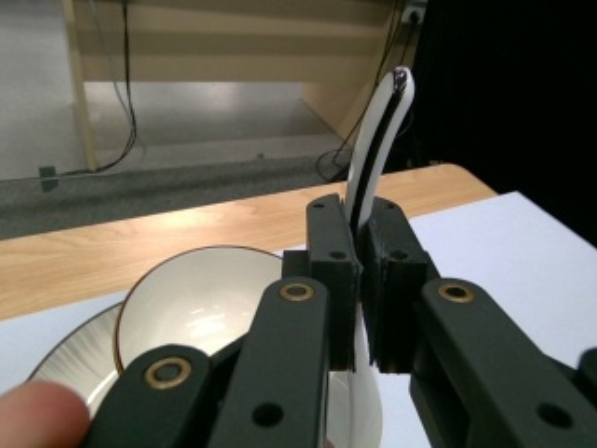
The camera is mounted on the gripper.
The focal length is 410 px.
- the spot at pixel (x=346, y=262)-the spot at pixel (x=73, y=364) closer to camera: The spot at pixel (x=346, y=262)
- Euclidean the spot at pixel (x=403, y=391)–the spot at pixel (x=344, y=325): 22.8 cm
- farther from lens, the spot at pixel (x=185, y=40) or the spot at pixel (x=344, y=325): The spot at pixel (x=185, y=40)
- measured distance the spot at pixel (x=185, y=40) to the spot at pixel (x=346, y=262): 141.6 cm
